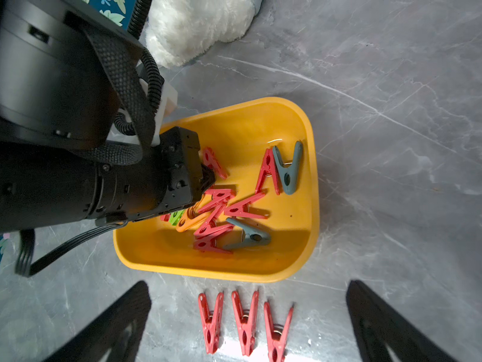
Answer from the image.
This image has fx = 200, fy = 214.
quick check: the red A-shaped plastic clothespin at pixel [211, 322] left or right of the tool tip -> left
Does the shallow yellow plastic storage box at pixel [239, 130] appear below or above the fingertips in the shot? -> Above
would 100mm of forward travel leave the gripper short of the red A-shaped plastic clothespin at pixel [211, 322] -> No
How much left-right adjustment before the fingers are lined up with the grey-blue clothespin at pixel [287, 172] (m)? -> 0.051 right
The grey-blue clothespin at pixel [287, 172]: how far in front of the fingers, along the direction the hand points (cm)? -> 14.8
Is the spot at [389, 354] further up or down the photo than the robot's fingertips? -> Down
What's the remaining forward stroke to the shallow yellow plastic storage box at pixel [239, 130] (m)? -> 0.184
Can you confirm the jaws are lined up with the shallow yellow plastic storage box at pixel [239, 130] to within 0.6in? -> No
